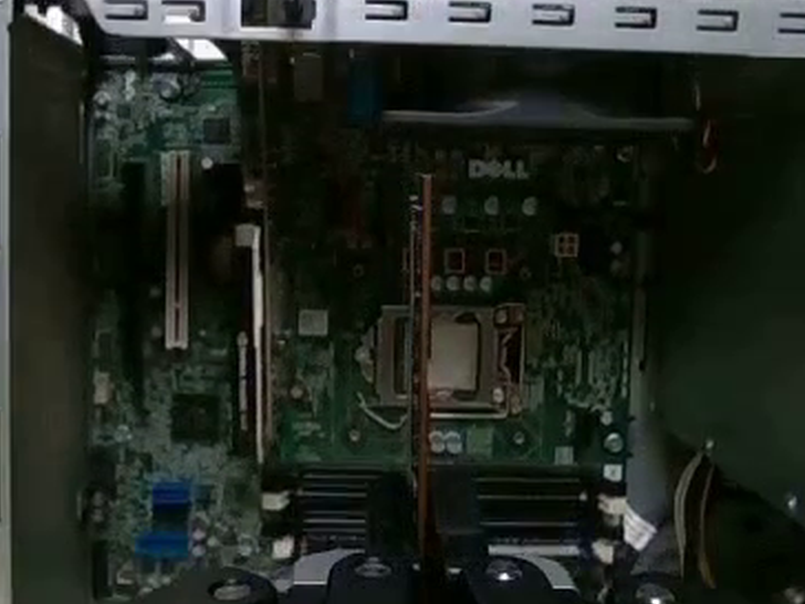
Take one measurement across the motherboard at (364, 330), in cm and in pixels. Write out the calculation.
Real span ~ 24.4 cm
Opposite edges: (93, 327), (633, 333)
Apparent span = sqrt((633 - 93)**2 + (333 - 327)**2) = 540 px
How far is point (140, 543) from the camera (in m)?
0.396
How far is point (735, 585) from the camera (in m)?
0.413
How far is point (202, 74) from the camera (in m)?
0.387
